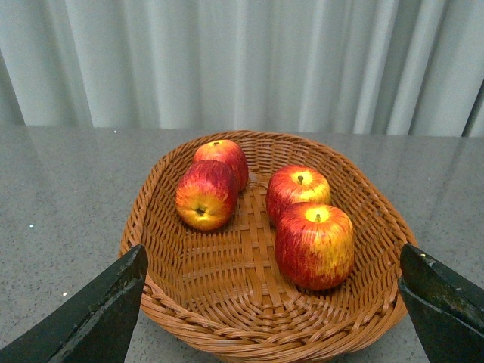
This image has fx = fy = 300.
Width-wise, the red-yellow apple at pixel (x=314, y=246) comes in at 6.3 cm.
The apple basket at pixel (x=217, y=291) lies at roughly 26.0 cm from the camera.
